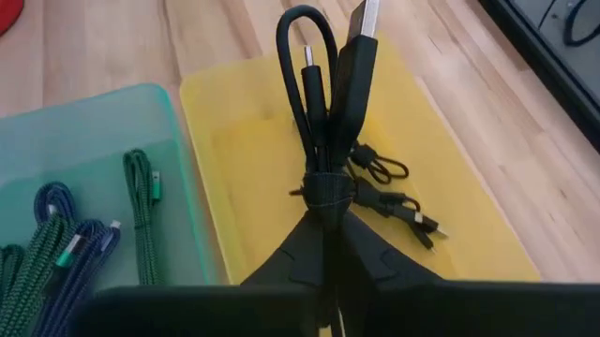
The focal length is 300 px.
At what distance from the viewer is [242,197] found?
27.2 centimetres

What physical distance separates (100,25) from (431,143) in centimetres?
39.7

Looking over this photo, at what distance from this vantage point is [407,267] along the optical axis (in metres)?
0.06

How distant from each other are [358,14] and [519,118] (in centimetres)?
31.5

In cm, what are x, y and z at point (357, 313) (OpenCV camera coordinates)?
(1.4, 3.4, 7.2)

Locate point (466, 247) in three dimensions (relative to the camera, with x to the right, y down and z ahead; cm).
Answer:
(14.7, 6.7, 26.2)

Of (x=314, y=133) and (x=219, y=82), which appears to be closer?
(x=314, y=133)

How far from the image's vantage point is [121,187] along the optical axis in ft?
0.89

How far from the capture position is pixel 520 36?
35.9cm

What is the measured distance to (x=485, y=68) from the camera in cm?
34.9

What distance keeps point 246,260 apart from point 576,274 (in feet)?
0.93

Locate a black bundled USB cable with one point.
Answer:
(322,103)

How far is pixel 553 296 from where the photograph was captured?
0.113 ft

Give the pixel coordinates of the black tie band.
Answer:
(326,190)

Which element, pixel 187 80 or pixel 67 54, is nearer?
pixel 187 80

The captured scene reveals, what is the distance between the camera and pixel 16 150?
0.26m

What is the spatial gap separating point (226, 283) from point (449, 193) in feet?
0.70

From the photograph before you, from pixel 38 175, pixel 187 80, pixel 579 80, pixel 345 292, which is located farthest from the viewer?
pixel 579 80

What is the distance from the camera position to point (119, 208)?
0.26 meters
